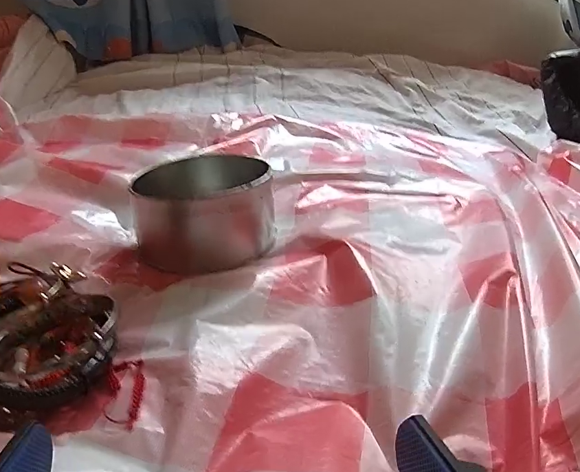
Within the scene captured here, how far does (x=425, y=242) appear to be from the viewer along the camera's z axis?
0.271m

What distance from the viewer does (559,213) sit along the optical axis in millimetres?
324

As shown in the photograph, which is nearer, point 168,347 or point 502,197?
point 168,347

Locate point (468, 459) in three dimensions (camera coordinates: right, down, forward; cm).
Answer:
(7.0, 7.9, 13.2)

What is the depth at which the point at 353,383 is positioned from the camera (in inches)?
6.72

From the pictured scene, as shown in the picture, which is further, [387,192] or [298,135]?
[298,135]

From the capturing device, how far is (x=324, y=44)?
1.079 meters

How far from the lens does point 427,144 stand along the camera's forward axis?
1.668 feet

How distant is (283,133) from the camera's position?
483 mm

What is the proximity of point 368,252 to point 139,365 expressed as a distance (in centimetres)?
15.0

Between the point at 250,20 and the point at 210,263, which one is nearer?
the point at 210,263

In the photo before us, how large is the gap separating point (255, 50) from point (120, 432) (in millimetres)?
1046

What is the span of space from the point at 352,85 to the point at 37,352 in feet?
2.540

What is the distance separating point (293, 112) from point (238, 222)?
1.457 ft

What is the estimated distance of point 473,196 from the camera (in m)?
0.346

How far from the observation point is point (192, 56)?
914 millimetres

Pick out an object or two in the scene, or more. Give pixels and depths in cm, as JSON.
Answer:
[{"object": "round metal tin", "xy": [203, 221], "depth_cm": 24.2}, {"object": "red-and-white checked plastic sheet", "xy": [359, 369], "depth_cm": 17.8}, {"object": "pillow", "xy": [29, 52], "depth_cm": 67.6}]

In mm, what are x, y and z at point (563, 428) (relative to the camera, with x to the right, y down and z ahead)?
(115, 70, 133)
